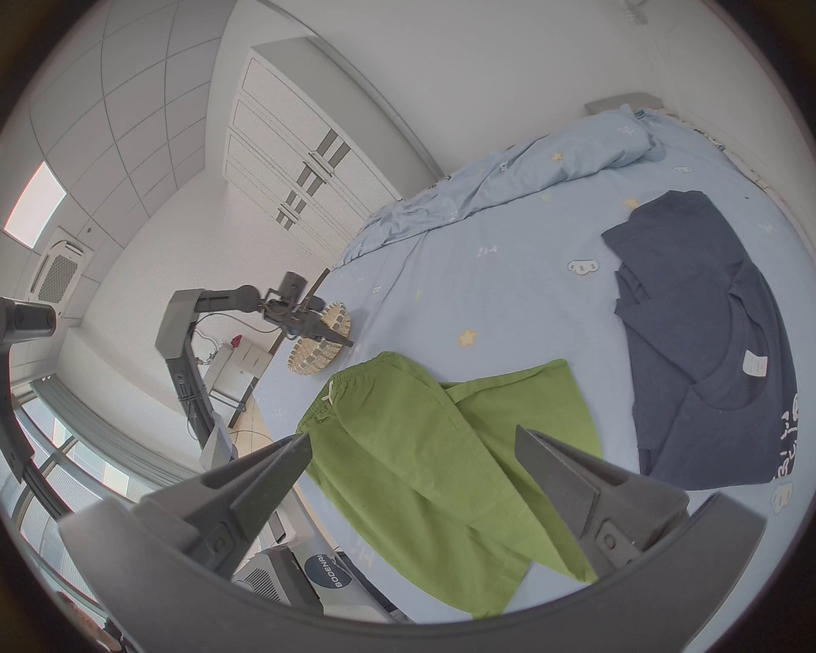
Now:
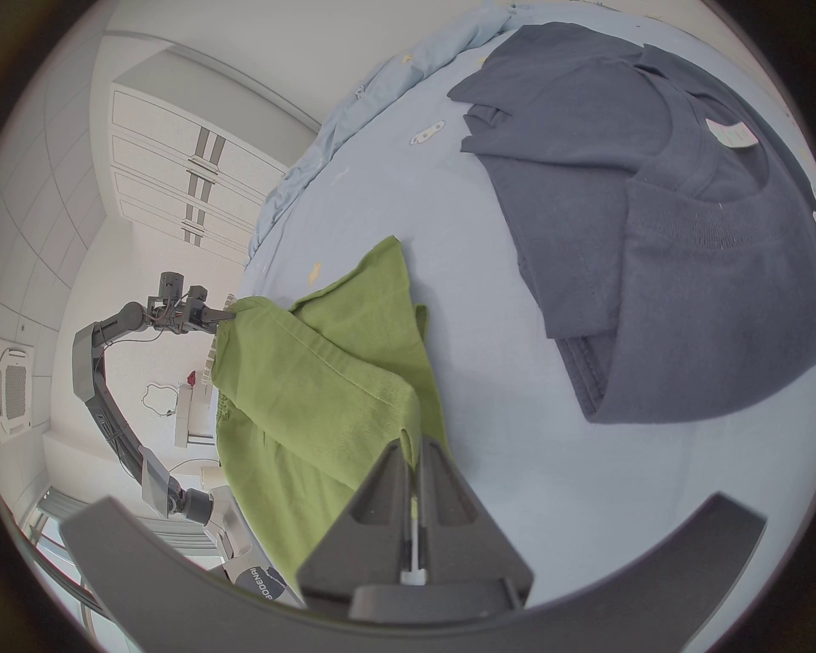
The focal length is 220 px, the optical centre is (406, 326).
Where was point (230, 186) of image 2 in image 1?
[339, 191]
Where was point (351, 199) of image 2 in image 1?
[508, 289]
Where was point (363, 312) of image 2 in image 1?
[543, 404]
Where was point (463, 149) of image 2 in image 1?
[615, 312]
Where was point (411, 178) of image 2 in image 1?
[572, 308]
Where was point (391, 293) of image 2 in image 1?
[563, 399]
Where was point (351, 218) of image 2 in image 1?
[512, 310]
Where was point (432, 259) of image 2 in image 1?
[586, 385]
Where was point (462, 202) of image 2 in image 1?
[609, 354]
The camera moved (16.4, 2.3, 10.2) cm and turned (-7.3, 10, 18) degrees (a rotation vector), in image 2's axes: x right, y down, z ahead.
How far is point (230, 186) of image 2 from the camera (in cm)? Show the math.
Same point in image 1: (339, 191)
Lens distortion: too large to triangulate
Depth ≈ 109.7 cm
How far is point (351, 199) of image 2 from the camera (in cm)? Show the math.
Same point in image 1: (508, 289)
Lens distortion: too large to triangulate
Depth ≈ 28.7 cm
